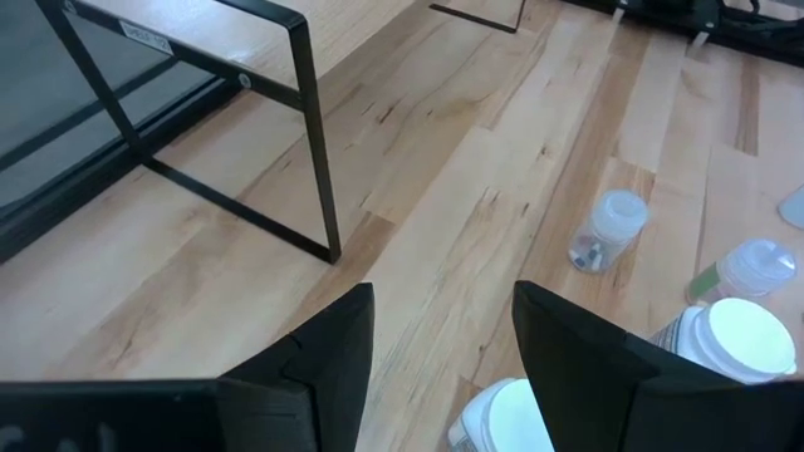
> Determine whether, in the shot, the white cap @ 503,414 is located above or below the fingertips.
below
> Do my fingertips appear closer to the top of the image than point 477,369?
yes
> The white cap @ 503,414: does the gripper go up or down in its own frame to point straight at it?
down
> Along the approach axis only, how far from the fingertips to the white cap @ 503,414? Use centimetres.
3.8
